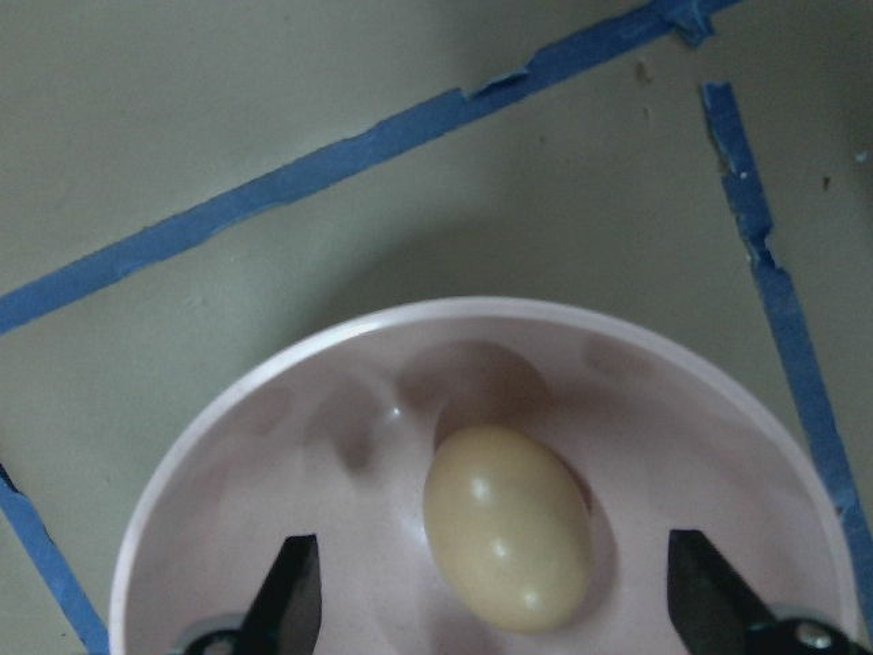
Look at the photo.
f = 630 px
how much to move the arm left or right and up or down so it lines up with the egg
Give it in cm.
0.5 to the right, 0.8 up
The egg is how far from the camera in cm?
16.0
